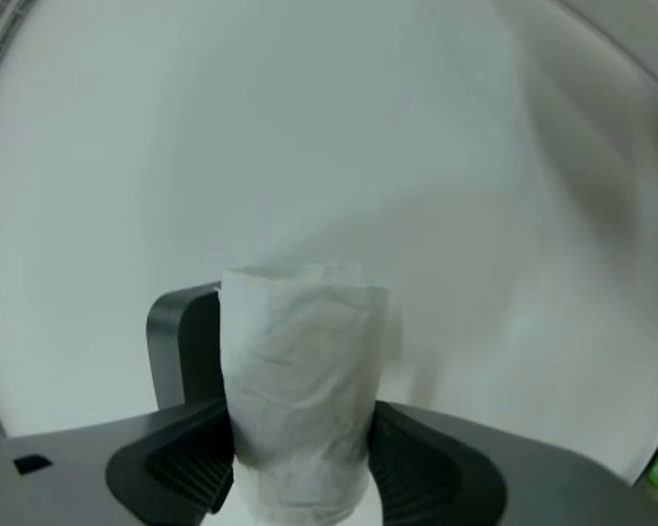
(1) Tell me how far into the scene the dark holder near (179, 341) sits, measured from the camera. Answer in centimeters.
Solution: 9.1 centimeters.
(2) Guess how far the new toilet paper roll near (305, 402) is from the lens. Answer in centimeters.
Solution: 6.4 centimeters.
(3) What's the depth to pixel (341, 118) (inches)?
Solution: 6.8 inches.
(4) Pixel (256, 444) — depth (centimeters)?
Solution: 6.6 centimeters.
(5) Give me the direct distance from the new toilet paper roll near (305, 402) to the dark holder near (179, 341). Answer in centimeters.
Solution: 7.1 centimeters.
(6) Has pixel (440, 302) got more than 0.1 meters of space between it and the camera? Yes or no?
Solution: Yes.
